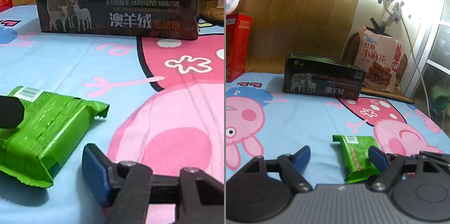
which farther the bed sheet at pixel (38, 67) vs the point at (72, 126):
The bed sheet at pixel (38, 67)
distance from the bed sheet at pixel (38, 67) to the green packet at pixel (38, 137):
5 inches
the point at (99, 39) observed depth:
13 inches
